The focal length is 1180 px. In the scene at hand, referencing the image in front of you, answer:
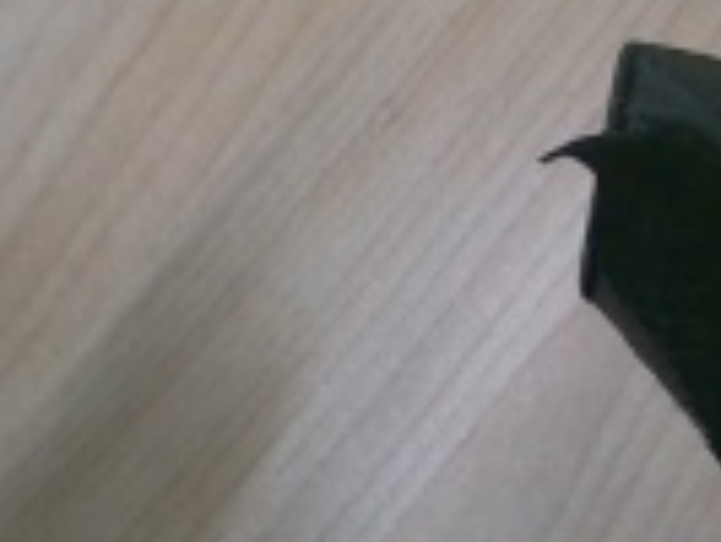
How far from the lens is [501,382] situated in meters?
0.15

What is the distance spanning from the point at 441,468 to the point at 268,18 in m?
0.06

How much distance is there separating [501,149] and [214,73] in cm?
3.9

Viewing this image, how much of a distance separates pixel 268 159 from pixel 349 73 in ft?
0.06

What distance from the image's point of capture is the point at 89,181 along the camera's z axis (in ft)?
0.45

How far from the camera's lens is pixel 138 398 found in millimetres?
136

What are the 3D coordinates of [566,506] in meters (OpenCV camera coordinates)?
(0.023, 0.028, 0.152)

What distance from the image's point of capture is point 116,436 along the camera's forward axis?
135 mm

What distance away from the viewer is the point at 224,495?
13.8 centimetres

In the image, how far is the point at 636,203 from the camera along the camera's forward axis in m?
0.10

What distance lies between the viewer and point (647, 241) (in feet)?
0.34

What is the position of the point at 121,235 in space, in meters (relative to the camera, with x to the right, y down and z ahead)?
(-0.028, -0.004, 0.139)

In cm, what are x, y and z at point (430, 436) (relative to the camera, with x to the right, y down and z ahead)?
(0.7, 1.9, 14.8)

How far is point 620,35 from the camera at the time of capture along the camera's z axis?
0.17m

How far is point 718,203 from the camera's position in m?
0.09

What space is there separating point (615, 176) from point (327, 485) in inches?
2.14

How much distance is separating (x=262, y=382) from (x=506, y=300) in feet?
0.11

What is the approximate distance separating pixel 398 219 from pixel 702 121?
6.0 cm
